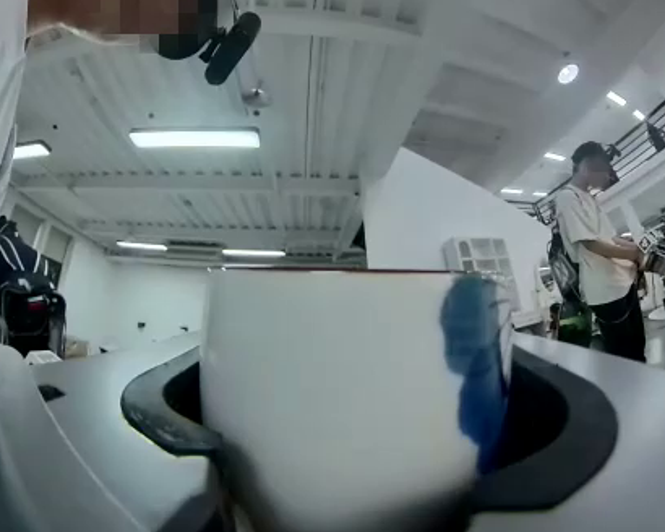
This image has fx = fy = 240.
1. Does the camera see the mug at (338, 407) from a shorter distance than the spot at (270, 65)? (yes/no)
Yes
2. which is nearer, the spot at (201, 130) or the spot at (357, 255)
Answer in a sentence.
The spot at (201, 130) sits closer.
3. What's the depth of the spot at (154, 163) in this frame? Roughly is fine. Tell me briefly.
2.5 m, roughly.
4. Please report the distance between the lens and the spot at (459, 0). Roughly is fine. Answer in a sentence.
The camera is 0.7 m from the spot at (459, 0).
5. How much distance separates the camera from the spot at (203, 182)? Roughly is fine. Tell me briefly.
Looks like 2.7 m.
